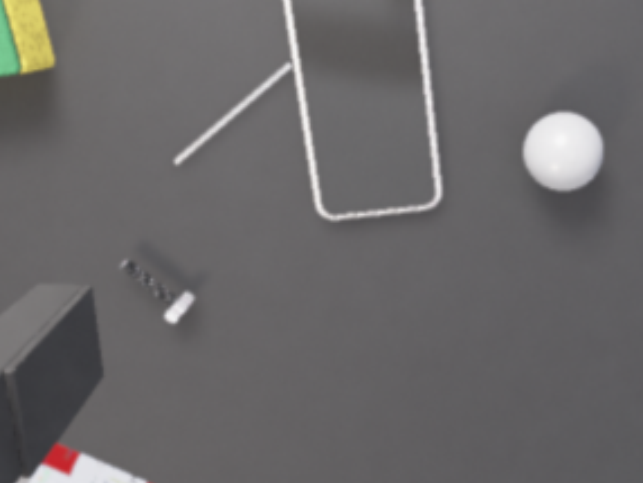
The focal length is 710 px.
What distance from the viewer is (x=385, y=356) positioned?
42.7 cm

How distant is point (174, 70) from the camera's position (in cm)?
38.4

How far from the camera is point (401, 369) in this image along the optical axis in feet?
1.406

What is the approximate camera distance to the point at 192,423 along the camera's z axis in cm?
45.6

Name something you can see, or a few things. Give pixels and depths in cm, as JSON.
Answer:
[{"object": "phone", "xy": [363, 77], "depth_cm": 36.5}, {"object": "bolt", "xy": [160, 290], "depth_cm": 41.5}, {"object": "ball", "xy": [563, 151], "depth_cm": 33.5}]

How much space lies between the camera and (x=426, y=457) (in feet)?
1.466

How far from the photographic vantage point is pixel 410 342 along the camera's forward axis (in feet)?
1.384

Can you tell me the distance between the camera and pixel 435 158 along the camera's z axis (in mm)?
375

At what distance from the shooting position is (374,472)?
1.491 feet
